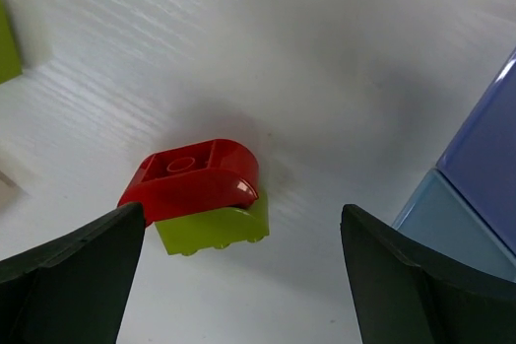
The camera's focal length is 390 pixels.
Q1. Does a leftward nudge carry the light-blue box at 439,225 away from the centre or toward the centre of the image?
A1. Toward the centre

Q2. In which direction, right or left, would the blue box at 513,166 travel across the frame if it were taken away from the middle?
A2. Right

